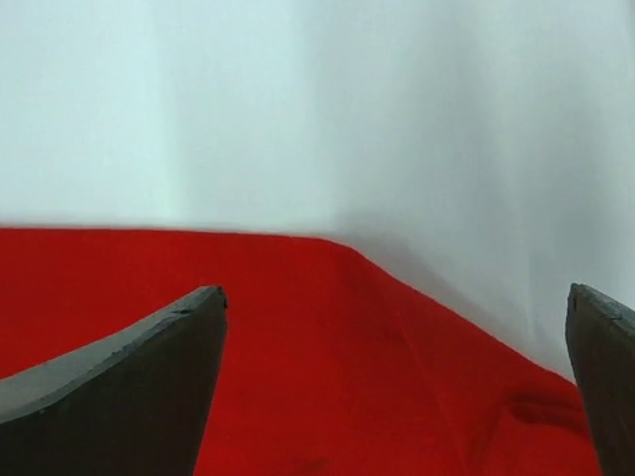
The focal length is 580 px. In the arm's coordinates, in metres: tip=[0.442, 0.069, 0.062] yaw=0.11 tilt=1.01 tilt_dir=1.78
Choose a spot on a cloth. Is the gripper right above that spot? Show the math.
Cloth: pixel (395, 442)
Where the gripper would land: (420, 300)
Gap right in the image ≈ -0.008 m
Gap up in the image ≈ -0.049 m
Image right, in the arm's axes = (cos(yaw), sin(yaw)) = (cos(0.11), sin(0.11)) = (0.994, 0.110)
Image up, in the arm's axes = (-sin(yaw), cos(yaw)) = (-0.110, 0.994)
Move = gap right × image right + gap up × image up = -0.008 × (0.994, 0.110) + (-0.049) × (-0.110, 0.994) = (-0.003, -0.050) m
Target = tip + move = (0.442, 0.069) + (-0.003, -0.050) = (0.439, 0.019) m
Distance to move = √((-0.003)² + (-0.050)²) = 0.050 m
Lined up (within 0.02 m)? 0.050 ≥ 0.02, so no
